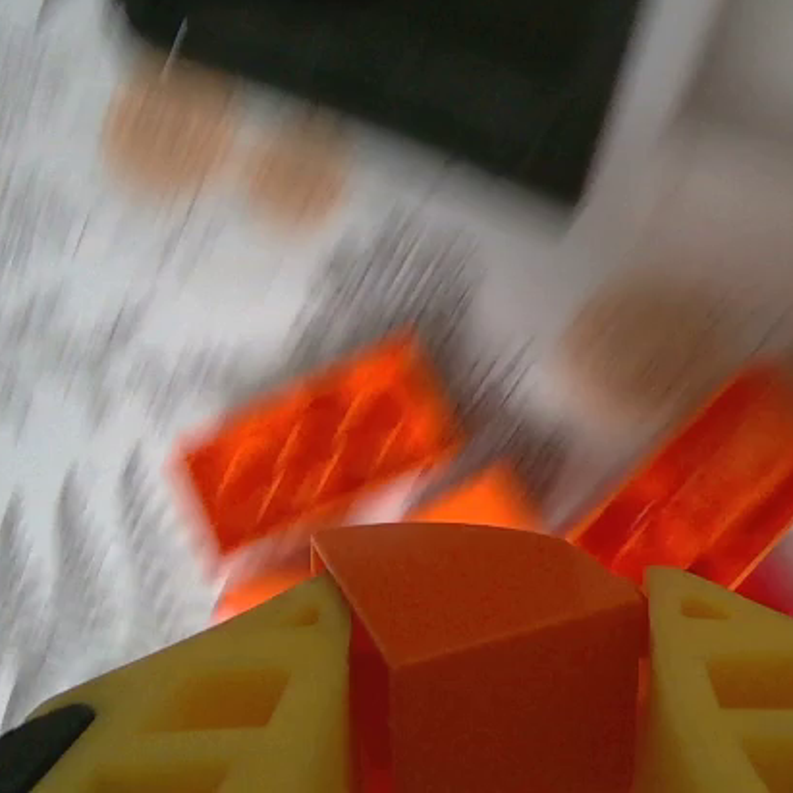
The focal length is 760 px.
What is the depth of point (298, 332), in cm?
20.3
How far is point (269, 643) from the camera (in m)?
0.07
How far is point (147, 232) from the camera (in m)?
0.21
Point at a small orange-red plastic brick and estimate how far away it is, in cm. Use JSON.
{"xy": [294, 460], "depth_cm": 17.7}
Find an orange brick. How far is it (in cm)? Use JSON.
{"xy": [494, 639], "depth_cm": 7.3}
